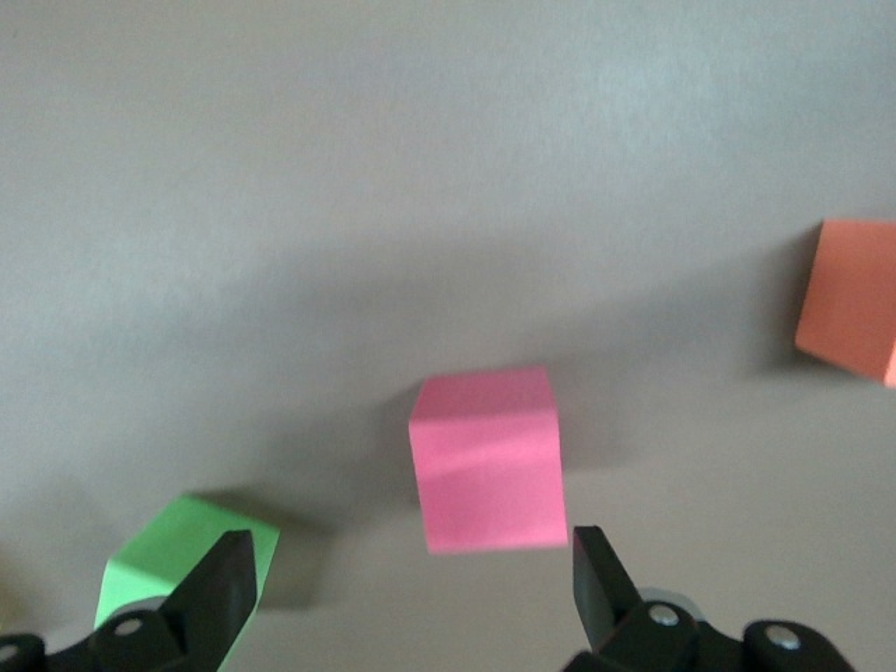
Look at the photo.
Input: What's the distance from the claw tips to the red block seen at (847,321)? Measure in mm. Answer in a sentence.
Output: Measured from the fingertips, the red block seen at (847,321) is 191mm away.
Input: What's the distance from the claw tips to the green block seen at (160,556)? Measure in mm. Answer in a sentence.
Output: Measured from the fingertips, the green block seen at (160,556) is 163mm away.
